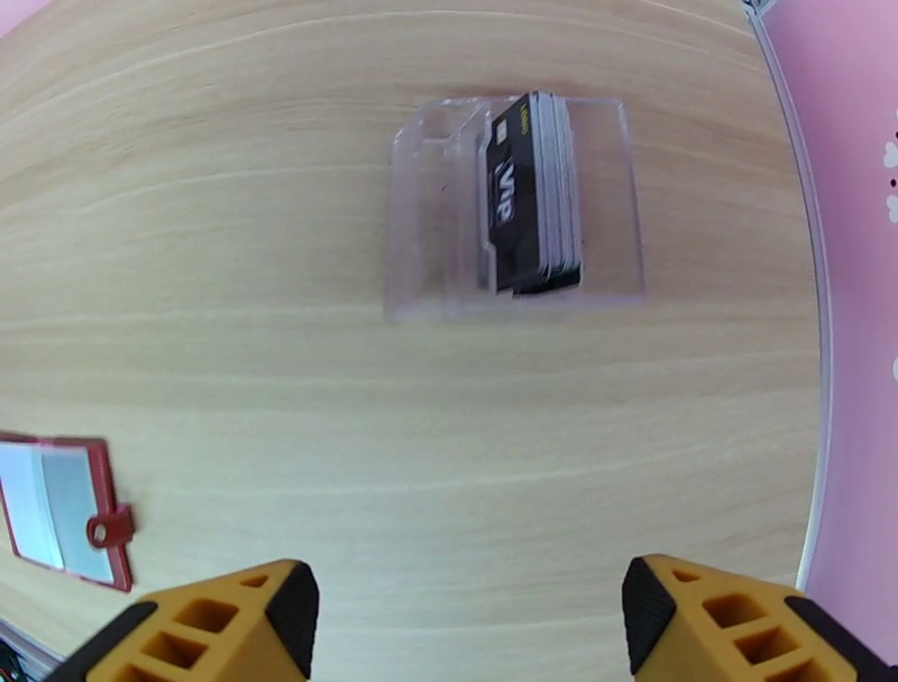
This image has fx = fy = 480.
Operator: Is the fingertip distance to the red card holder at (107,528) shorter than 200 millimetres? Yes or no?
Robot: no
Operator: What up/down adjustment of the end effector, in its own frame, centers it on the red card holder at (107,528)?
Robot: 100 millimetres down
